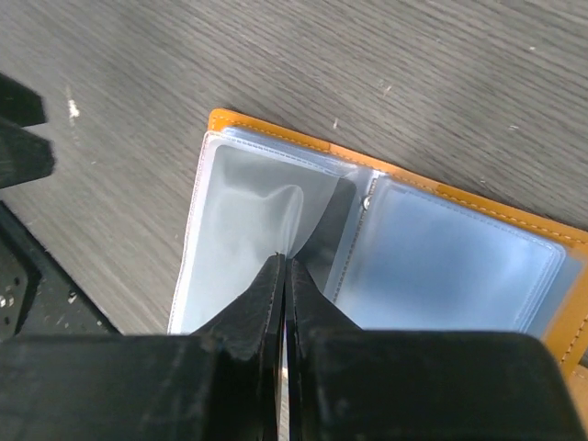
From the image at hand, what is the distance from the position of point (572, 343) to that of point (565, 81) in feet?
0.264

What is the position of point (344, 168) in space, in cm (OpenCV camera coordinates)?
(1.8, -1.9, 14.7)

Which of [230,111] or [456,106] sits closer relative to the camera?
[456,106]

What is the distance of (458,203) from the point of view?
13.4 cm

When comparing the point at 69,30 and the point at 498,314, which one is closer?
the point at 498,314

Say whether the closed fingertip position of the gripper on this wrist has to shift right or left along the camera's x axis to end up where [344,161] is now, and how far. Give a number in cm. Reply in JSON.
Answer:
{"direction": "right", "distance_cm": 2.3}

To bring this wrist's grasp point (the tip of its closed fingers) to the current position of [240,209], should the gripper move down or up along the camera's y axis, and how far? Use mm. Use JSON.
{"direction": "up", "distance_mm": 22}

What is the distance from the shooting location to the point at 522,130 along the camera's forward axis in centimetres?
12.5

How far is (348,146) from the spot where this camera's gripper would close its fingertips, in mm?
52

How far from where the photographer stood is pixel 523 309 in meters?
0.125

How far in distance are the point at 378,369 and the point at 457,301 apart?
0.369 ft

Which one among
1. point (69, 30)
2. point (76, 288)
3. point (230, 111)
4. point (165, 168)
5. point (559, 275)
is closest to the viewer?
point (559, 275)

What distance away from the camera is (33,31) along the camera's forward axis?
238mm

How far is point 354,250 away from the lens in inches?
5.79

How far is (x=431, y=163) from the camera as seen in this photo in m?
0.139

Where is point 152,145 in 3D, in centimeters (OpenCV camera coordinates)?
(-7.3, -3.9, 20.4)

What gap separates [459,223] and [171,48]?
15.1 centimetres

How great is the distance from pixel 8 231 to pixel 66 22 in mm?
155

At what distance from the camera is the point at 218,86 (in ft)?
0.585

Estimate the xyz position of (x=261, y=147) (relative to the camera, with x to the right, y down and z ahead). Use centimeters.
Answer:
(-1.2, -2.8, 15.0)

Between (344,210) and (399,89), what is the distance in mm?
47

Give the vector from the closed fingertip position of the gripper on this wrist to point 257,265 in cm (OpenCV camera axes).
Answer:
(-1.0, 0.0, 0.6)

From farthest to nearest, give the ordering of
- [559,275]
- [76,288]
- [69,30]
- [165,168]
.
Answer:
1. [76,288]
2. [69,30]
3. [165,168]
4. [559,275]

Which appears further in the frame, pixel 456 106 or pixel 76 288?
pixel 76 288

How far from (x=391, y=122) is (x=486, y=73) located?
1.31 inches

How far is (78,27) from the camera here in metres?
0.218

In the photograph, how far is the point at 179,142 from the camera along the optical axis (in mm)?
194
